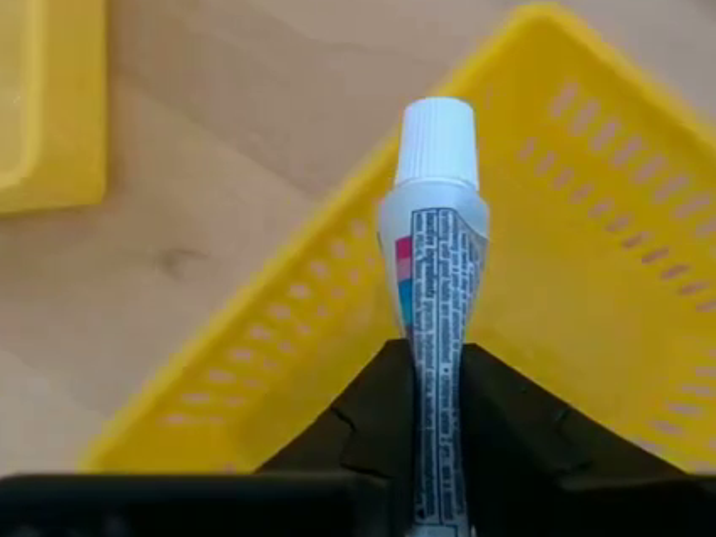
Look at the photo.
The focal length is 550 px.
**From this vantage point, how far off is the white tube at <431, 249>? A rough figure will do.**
0.10 metres.

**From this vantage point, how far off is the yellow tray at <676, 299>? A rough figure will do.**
0.16 metres.

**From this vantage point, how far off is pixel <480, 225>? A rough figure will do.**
0.10 metres.

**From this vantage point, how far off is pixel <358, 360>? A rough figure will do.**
0.17 metres.

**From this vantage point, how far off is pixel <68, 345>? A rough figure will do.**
0.17 metres.

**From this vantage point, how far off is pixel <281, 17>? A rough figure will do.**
0.19 metres.

